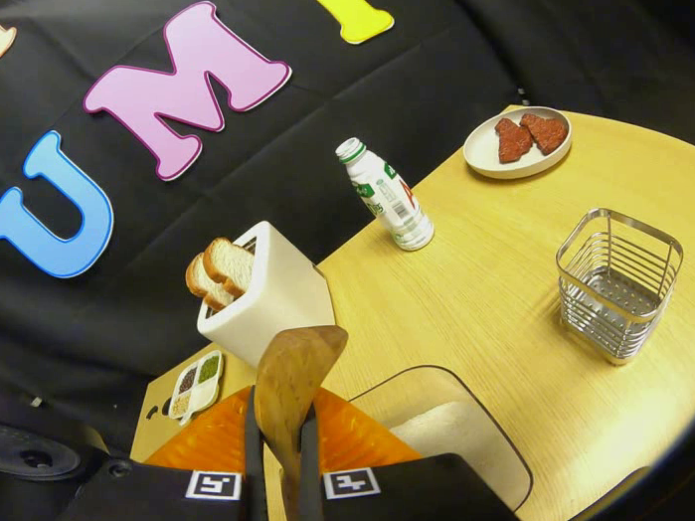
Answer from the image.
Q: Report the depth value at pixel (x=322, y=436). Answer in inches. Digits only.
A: 3.8
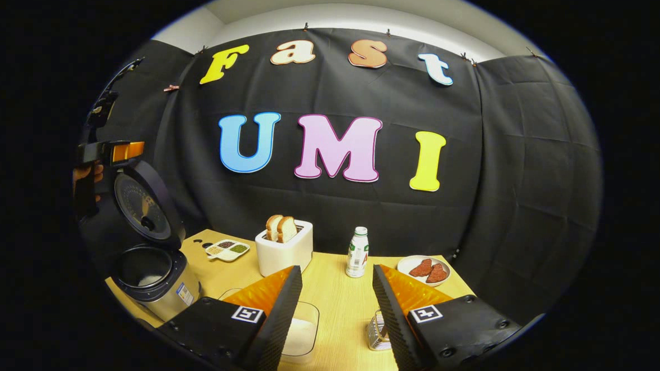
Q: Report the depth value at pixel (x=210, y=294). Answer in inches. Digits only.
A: 12.8
